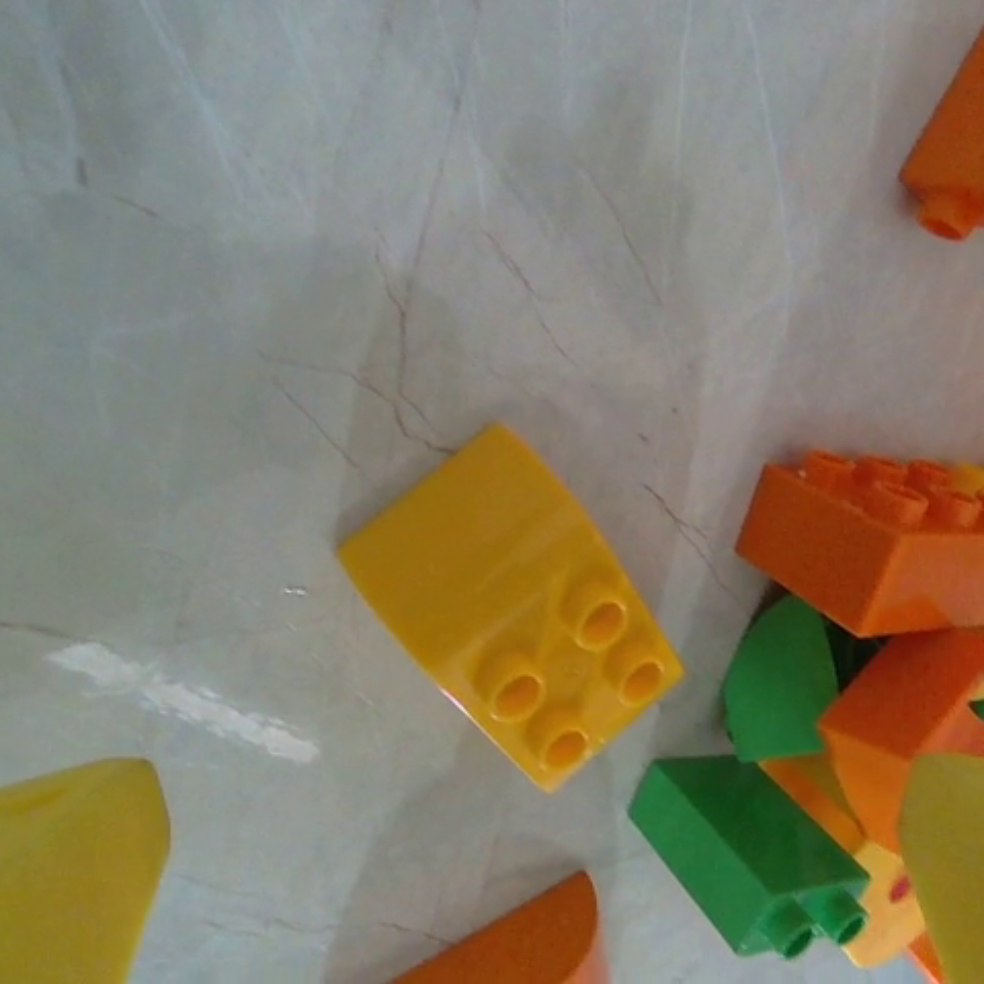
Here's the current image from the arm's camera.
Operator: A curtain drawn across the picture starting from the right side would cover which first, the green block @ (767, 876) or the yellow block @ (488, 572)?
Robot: the green block
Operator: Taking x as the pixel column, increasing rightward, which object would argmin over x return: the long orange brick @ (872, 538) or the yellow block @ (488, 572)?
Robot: the yellow block
